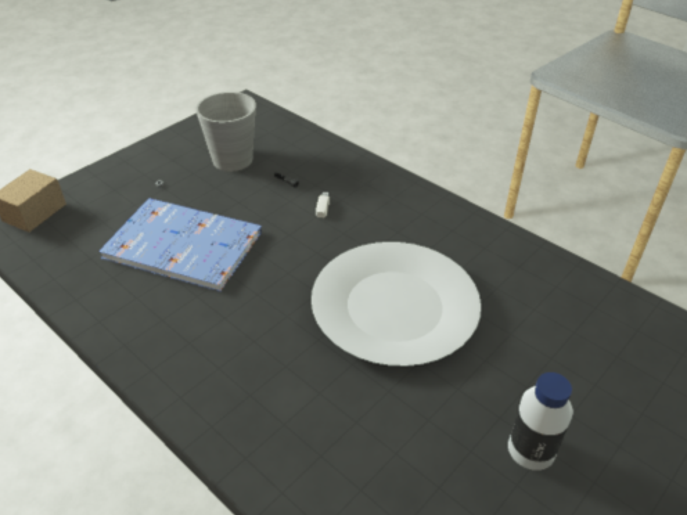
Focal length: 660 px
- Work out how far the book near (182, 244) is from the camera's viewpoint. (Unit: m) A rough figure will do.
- The book near (182, 244) sits about 0.87 m away.
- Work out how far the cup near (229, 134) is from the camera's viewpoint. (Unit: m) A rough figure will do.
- The cup near (229, 134) sits about 0.95 m away.
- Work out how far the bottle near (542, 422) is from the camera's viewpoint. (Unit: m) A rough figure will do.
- The bottle near (542, 422) sits about 0.60 m away.
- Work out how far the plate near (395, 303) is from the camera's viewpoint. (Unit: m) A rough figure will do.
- The plate near (395, 303) sits about 0.80 m away.
